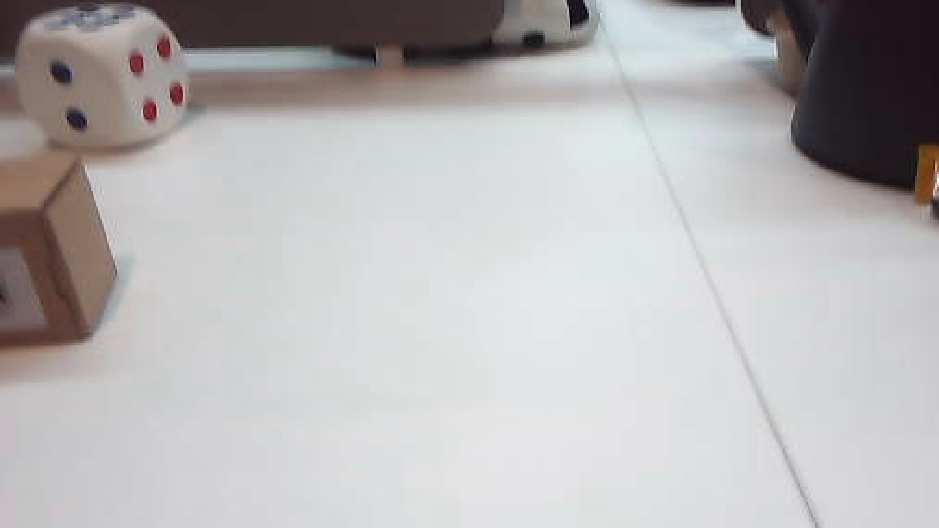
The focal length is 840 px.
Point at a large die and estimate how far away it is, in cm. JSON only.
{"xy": [102, 71], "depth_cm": 54.7}
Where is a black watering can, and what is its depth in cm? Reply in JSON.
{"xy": [938, 23], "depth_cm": 48.0}
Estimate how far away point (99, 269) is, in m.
0.407
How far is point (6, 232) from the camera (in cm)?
35.3
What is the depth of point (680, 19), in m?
0.877
